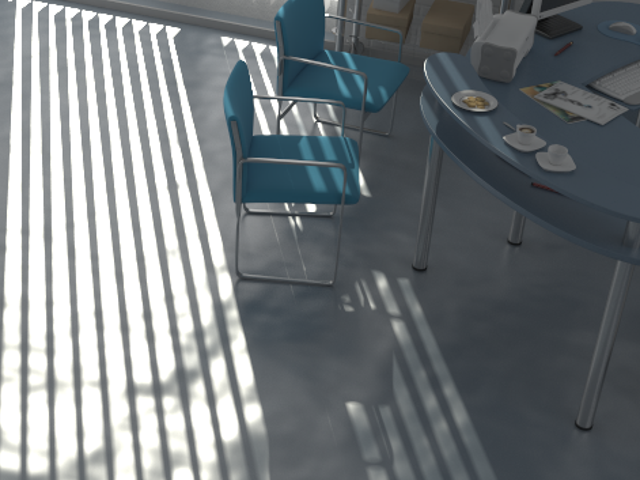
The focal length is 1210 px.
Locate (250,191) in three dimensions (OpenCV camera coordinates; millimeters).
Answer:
(-262, -184, 4579)

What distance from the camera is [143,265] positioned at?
4788 mm

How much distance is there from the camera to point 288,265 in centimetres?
486

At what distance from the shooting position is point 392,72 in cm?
550

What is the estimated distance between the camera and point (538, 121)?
441 centimetres

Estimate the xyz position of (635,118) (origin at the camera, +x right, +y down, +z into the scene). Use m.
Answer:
(1.44, -0.55, 5.50)

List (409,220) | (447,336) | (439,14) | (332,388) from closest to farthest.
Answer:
(332,388), (447,336), (409,220), (439,14)

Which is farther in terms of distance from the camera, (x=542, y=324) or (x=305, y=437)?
(x=542, y=324)

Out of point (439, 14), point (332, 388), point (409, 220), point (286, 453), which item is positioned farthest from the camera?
point (439, 14)

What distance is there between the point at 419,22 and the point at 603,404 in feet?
8.88

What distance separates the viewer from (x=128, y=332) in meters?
4.42

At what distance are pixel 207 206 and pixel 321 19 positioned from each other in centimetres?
107

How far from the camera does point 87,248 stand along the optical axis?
4.86 m

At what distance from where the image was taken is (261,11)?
6895mm

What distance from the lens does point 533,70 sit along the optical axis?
479 centimetres

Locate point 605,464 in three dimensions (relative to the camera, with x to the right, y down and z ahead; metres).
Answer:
(0.96, 0.75, 4.00)

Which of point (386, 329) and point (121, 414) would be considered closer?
point (121, 414)

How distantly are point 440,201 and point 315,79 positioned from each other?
779mm

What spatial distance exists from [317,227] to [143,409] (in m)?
1.35

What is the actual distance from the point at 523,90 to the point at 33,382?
6.92 feet

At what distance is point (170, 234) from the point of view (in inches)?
196

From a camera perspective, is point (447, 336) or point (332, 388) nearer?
point (332, 388)

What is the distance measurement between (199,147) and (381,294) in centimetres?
136
